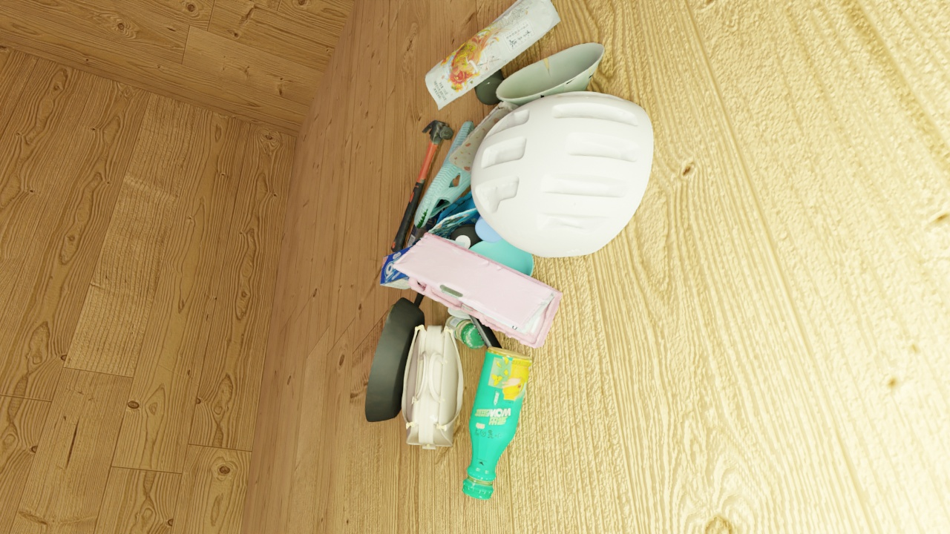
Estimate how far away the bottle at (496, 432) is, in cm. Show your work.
Opposite edges: (510, 351), (475, 498)
Real size ≈ 21.5 cm
Size in pixels = sqrt((510 - 475)^2 + (498 - 351)^2) = 151 px
Focal length ≈ 680 px
Distance from the camera = focal length * real size / size in pixels = 680 * 21.5 / 151 = 96.8 cm
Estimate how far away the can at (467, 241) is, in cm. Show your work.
Opposite edges: (471, 224), (451, 314)
Real size ≈ 15.6 cm
Size in pixels = sqrt((471 - 451)^2 + (314 - 224)^2) = 92 px
Distance from the camera = focal length * real size / size in pixels = 680 * 15.6 / 92 = 115.3 cm
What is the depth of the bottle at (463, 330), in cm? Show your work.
Opposite edges: (452, 316), (478, 348)
Real size ≈ 7.0 cm
Size in pixels = sqrt((478 - 452)^2 + (348 - 316)^2) = 41 px
Distance from the camera = focal length * real size / size in pixels = 680 * 7.0 / 41 = 116.1 cm
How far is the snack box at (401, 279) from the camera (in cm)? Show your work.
Opposite edges: (380, 284), (463, 242)
Real size ≈ 15.9 cm
Size in pixels = sqrt((463 - 380)^2 + (284 - 242)^2) = 93 px
Distance from the camera = focal length * real size / size in pixels = 680 * 15.9 / 93 = 116.3 cm
